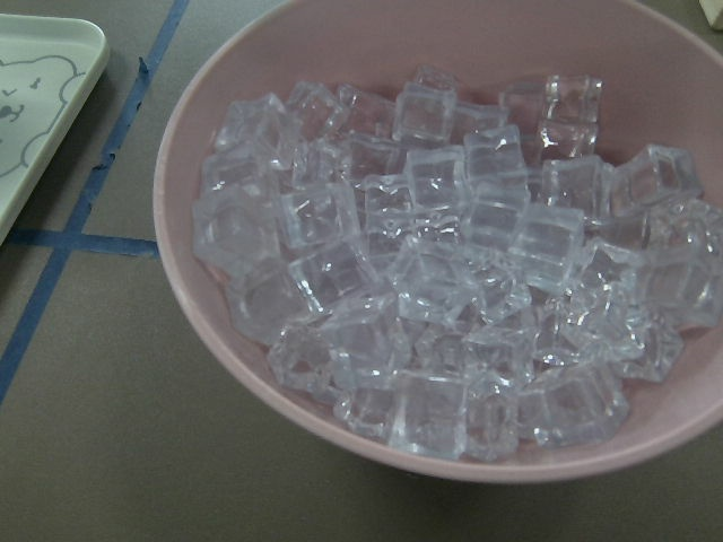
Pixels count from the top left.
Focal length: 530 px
In camera coordinates, pixel (x=253, y=359) has a depth of 160 millimeters.
The z-distance from the camera to pixel (x=66, y=358) is 241 millimeters.
The depth of pixel (x=432, y=32) is 225 millimeters.
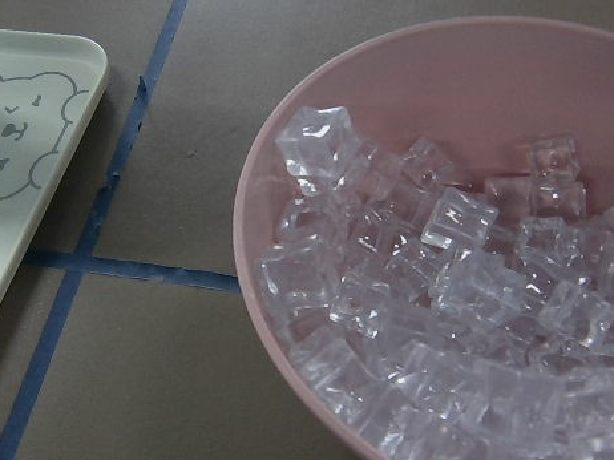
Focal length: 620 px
In camera coordinates, pixel (x=481, y=32) has a depth of 269 millimeters.
The z-distance from the camera to pixel (x=439, y=45) is 271 millimeters.
The depth of pixel (x=112, y=302) is 305 millimeters.
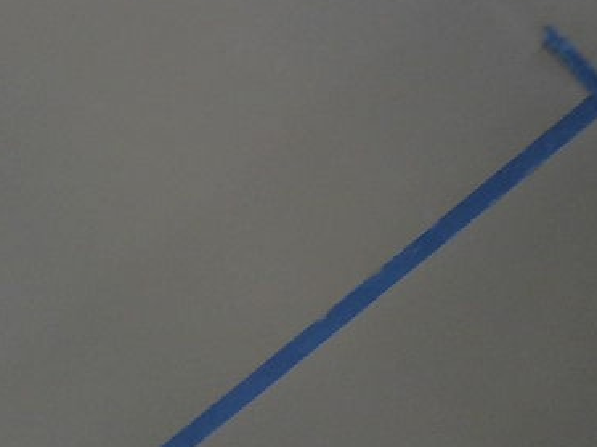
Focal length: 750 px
In camera coordinates, pixel (x=334, y=77) has a depth of 356 millimeters.
The z-distance from the camera to pixel (x=357, y=337) is 347 millimeters.
The depth of pixel (x=565, y=53) is 348 millimeters.
